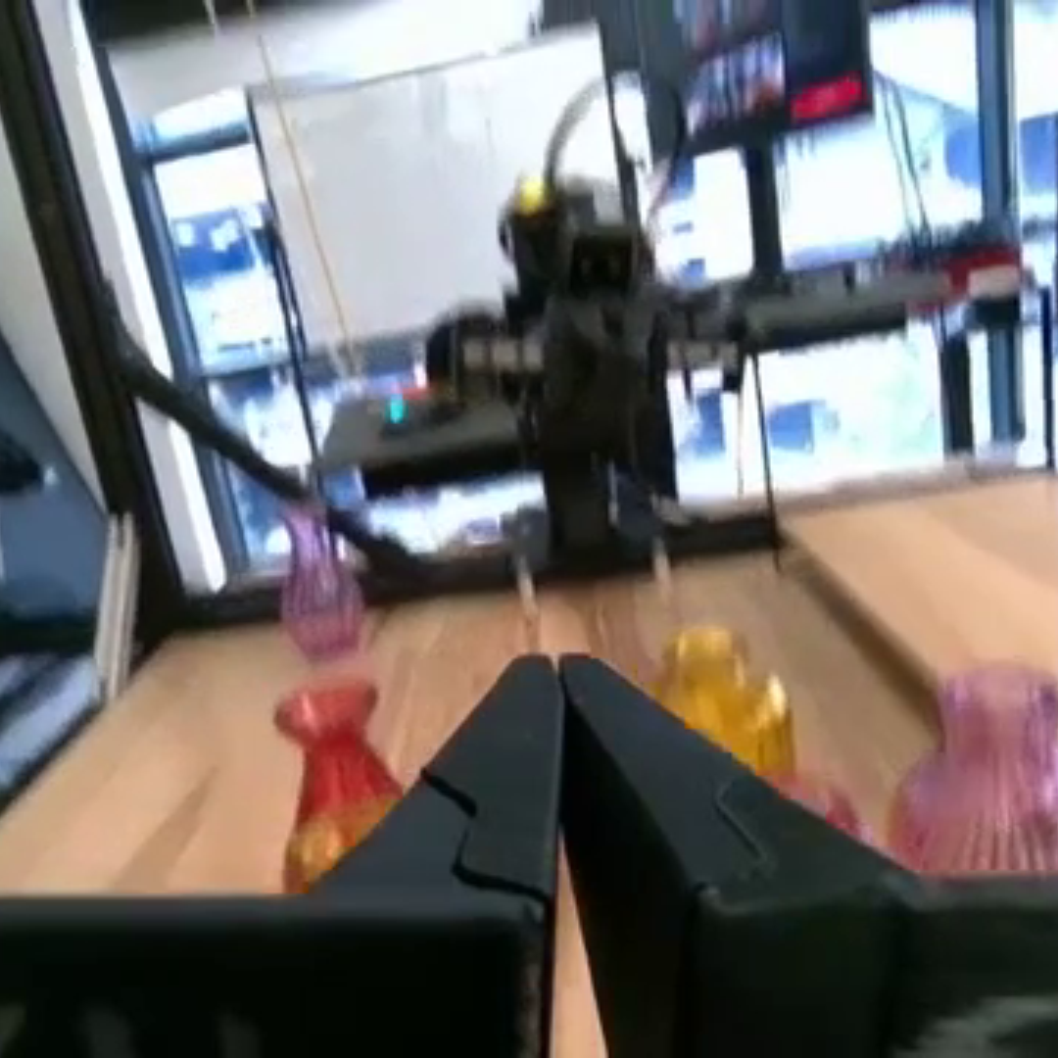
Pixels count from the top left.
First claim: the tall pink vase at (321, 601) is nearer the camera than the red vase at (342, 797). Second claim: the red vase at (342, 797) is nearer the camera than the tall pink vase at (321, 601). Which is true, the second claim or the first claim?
the second claim
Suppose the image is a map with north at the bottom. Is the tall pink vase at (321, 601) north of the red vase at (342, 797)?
no
